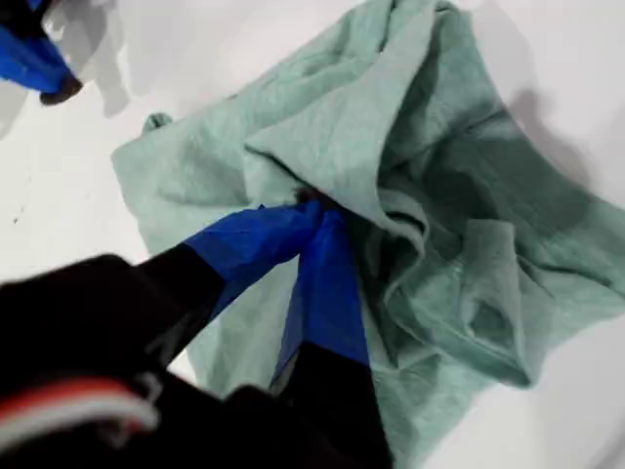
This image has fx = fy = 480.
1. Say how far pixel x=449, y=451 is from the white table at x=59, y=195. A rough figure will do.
25 cm
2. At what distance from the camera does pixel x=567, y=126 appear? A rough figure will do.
18 cm
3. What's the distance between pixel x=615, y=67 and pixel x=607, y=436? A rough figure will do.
13 cm
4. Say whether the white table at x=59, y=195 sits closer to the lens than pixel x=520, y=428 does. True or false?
False
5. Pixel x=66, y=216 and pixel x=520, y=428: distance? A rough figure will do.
26 cm
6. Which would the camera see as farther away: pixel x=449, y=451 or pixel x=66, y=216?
Pixel x=66, y=216
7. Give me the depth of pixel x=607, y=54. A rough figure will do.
18 cm
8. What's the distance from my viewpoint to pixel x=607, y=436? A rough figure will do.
16 cm
